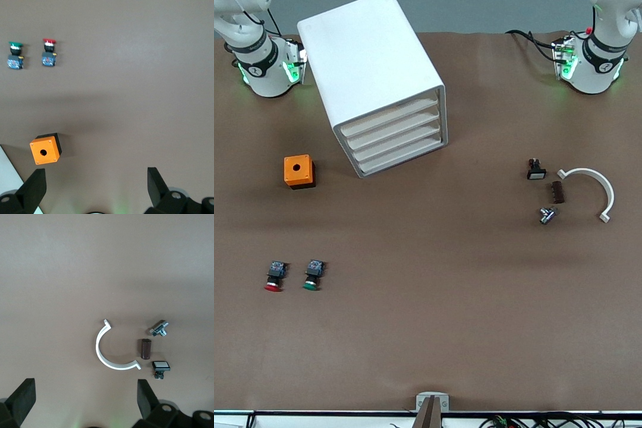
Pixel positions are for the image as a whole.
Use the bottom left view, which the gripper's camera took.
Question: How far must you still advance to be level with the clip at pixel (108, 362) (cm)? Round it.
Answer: Around 40 centimeters.

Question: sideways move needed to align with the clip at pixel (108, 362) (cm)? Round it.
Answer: 5 centimeters right.

